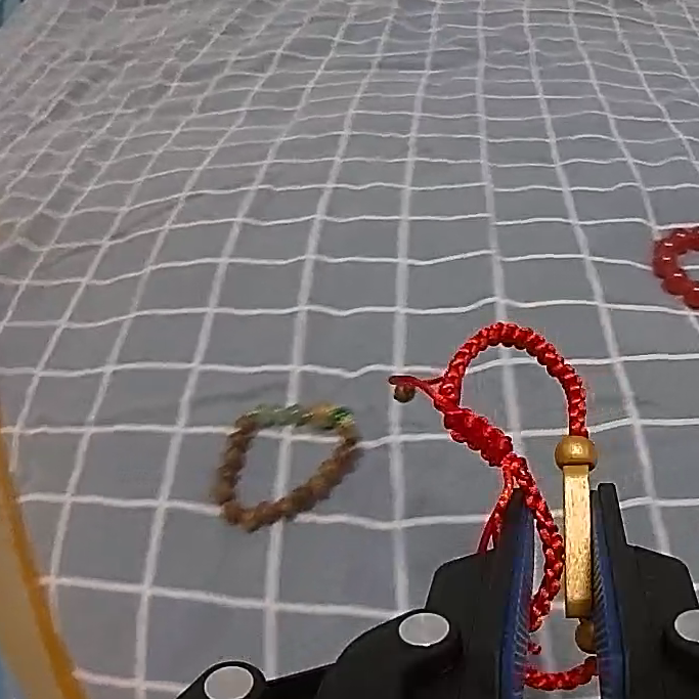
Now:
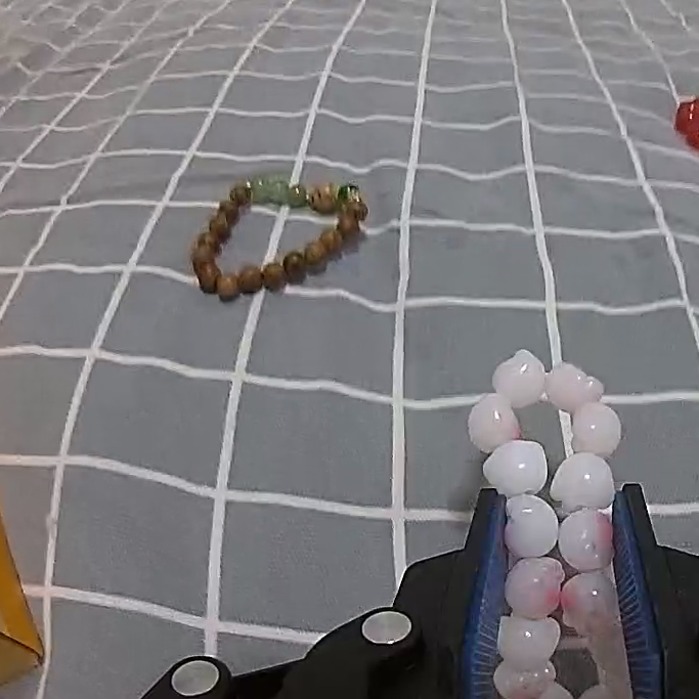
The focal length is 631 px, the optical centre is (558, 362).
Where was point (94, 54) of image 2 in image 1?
[92, 227]
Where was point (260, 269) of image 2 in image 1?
[274, 504]
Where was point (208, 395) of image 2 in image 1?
[248, 623]
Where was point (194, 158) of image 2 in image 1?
[201, 372]
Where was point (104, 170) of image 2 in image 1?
[121, 386]
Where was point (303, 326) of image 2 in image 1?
[318, 552]
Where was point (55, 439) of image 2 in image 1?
[131, 665]
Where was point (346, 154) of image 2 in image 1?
[338, 357]
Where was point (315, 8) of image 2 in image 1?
[298, 158]
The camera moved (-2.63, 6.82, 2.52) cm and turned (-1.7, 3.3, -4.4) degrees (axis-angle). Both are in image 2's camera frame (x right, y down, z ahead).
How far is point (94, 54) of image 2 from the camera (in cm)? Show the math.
Same point in image 1: (92, 227)
Lens distortion: too large to triangulate
Depth ≈ 27.5 cm
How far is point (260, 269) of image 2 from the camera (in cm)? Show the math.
Same point in image 1: (274, 504)
Lens distortion: too large to triangulate
Depth ≈ 18.7 cm
